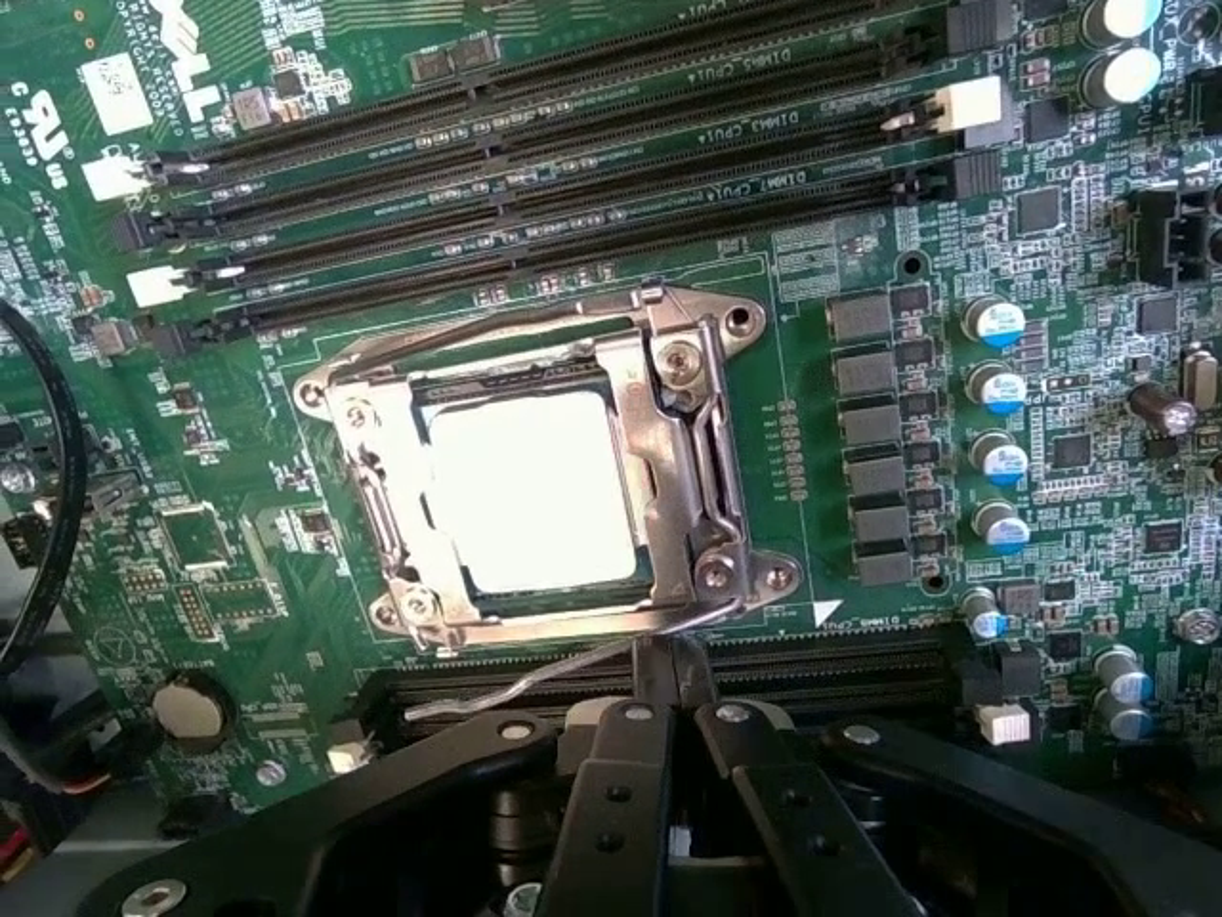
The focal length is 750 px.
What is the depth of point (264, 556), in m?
0.185
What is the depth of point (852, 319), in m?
0.135
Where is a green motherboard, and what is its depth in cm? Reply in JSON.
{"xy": [1070, 478], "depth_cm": 14.6}
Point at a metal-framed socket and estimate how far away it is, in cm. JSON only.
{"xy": [709, 459], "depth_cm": 15.1}
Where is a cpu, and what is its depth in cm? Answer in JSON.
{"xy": [531, 490], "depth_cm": 15.7}
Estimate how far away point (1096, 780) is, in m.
0.169
